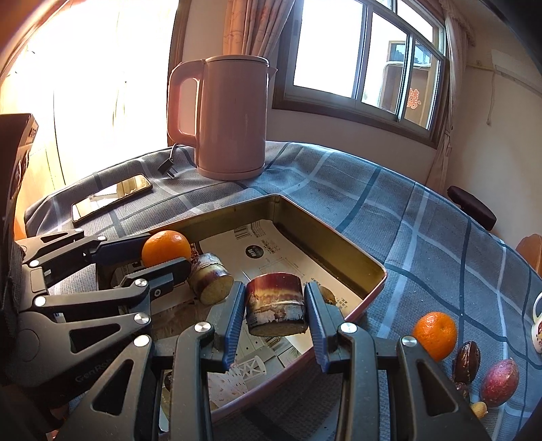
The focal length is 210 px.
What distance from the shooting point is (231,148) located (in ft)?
1.09

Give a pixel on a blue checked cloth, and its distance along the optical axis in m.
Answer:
[389, 203], 0.297 m

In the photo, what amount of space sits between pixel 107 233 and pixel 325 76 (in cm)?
137.2

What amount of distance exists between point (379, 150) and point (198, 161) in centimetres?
146.6

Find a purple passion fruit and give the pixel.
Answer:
(500,378)

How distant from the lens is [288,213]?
0.747 ft

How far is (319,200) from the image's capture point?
0.32 metres

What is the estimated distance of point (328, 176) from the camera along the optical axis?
1.154ft

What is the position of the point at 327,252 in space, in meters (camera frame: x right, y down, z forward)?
(0.054, 0.019, 0.200)

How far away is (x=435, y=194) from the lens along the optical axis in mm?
290

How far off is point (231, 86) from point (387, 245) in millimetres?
335

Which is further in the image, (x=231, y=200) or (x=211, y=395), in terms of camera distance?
(x=231, y=200)

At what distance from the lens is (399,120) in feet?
4.27

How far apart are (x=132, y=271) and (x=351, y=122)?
4.589ft

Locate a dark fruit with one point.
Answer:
(467, 361)

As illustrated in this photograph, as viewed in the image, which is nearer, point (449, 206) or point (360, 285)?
point (360, 285)

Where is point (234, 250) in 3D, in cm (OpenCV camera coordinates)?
(-4.0, 1.7, 21.2)

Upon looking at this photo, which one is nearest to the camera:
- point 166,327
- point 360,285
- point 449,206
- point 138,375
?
point 138,375

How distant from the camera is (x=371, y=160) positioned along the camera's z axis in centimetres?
137.7

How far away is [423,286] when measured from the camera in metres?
0.19
